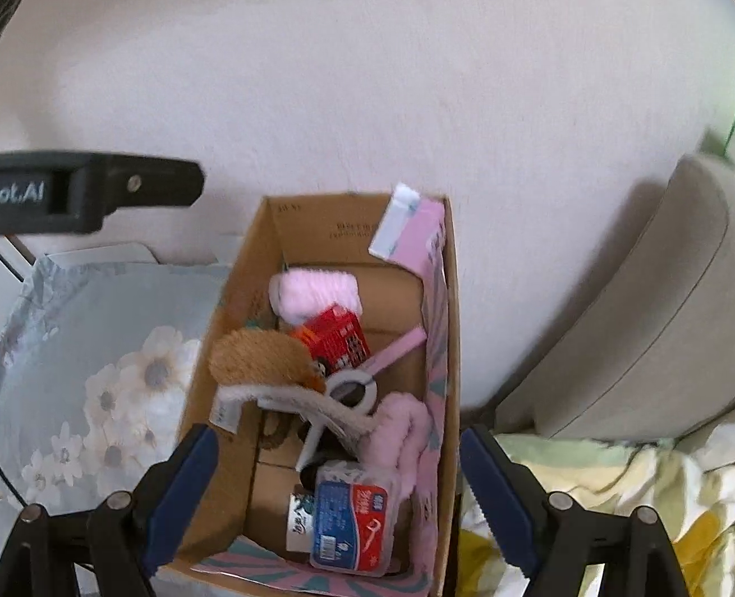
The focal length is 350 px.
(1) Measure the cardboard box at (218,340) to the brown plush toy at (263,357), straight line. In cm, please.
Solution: roughly 3.7 cm
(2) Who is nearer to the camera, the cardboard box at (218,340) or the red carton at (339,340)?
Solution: the cardboard box
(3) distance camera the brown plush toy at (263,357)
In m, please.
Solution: roughly 0.219 m
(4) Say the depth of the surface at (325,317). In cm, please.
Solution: roughly 28.6 cm
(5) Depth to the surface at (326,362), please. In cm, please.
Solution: roughly 28.2 cm
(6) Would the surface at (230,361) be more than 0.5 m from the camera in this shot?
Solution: no
